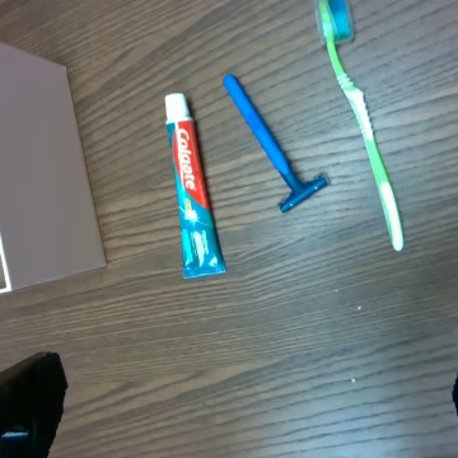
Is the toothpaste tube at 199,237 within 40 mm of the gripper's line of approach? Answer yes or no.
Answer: No.
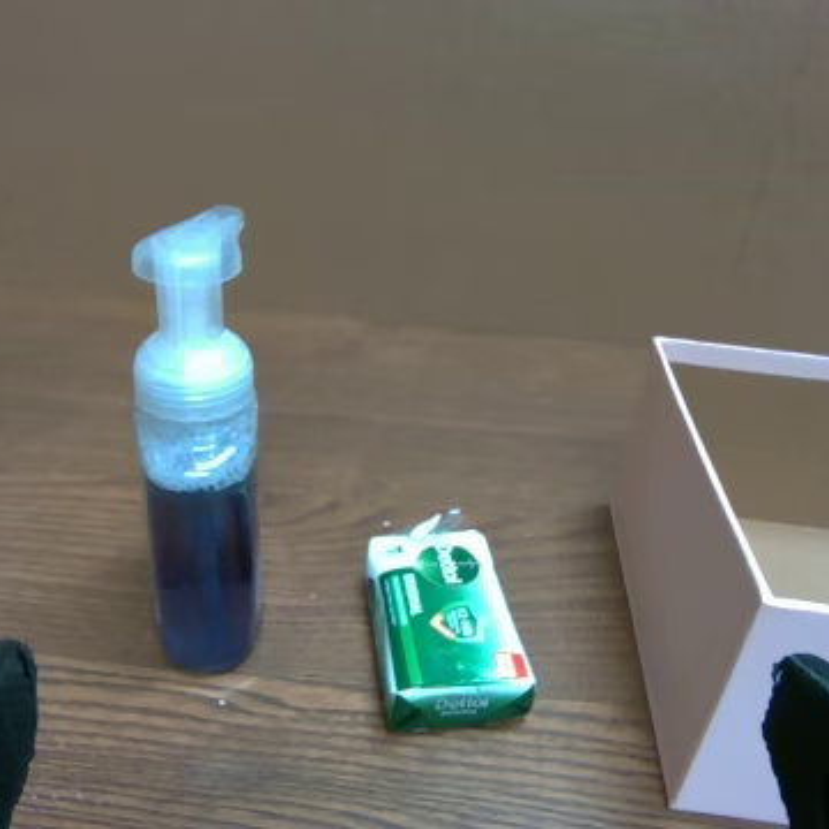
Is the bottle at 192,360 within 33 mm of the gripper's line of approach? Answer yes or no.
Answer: No.
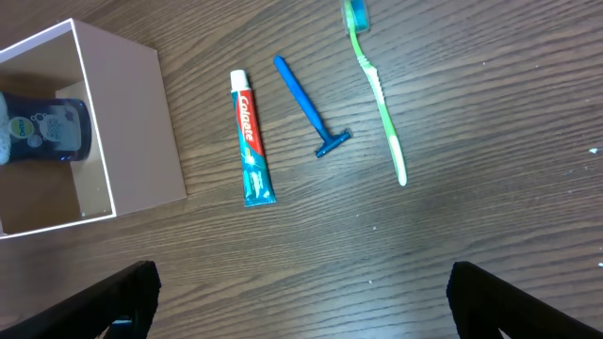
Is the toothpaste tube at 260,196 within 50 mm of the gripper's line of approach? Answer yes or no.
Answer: No.
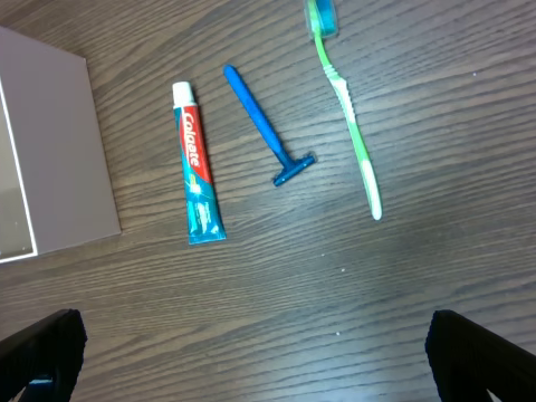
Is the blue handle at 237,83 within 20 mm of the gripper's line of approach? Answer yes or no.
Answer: No.
